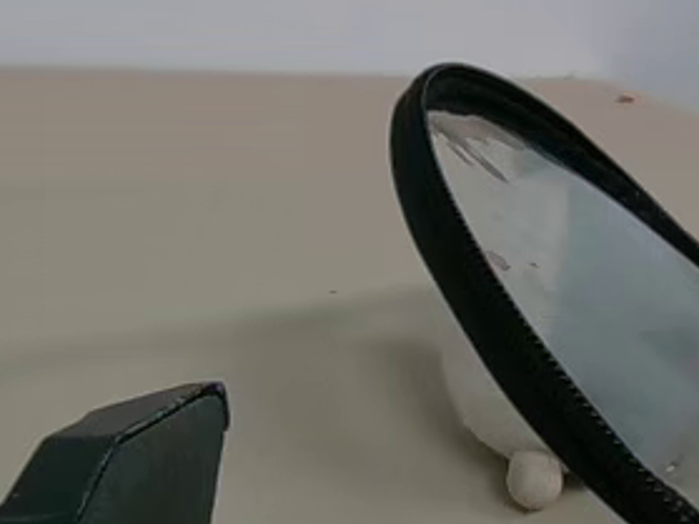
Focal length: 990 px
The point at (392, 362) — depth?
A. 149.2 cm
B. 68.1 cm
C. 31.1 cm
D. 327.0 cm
C
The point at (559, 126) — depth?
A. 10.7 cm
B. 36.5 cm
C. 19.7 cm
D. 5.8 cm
C
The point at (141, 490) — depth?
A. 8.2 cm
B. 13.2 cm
A
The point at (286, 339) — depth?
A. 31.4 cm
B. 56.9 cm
A
